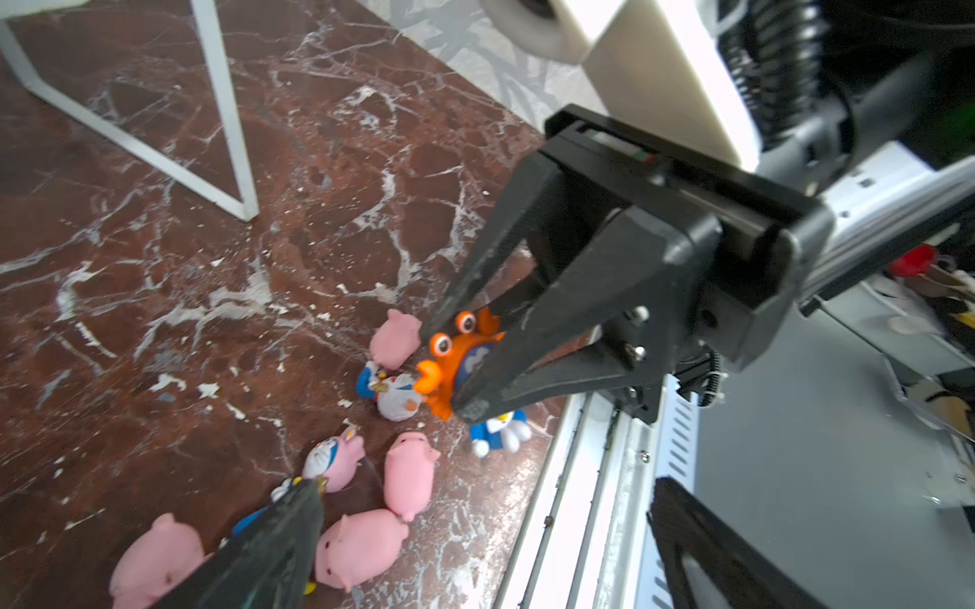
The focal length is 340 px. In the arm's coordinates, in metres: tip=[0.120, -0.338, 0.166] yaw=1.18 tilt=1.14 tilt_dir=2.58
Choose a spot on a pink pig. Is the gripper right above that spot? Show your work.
Pink pig: at (360, 544)
Spot straight below the gripper: (400, 541)
Error right in the image ≈ -0.022 m
Error up in the image ≈ -0.002 m
Image right, in the arm's axes = (cos(yaw), sin(yaw)) = (cos(1.18), sin(1.18)) = (0.381, 0.925)
Image up, in the arm's axes = (-sin(yaw), cos(yaw)) = (-0.925, 0.381)
Move = error right · image right + error up · image up = -0.022 · (0.381, 0.925) + (-0.002) · (-0.925, 0.381) = (-0.007, -0.021) m
New position = tip + move = (0.120, -0.338) + (-0.007, -0.021) = (0.113, -0.359) m
Length of the move = √((-0.007)² + (-0.021)²) = 0.022 m
Lined up (within 0.02 m)? 0.022 ≥ 0.02, so no
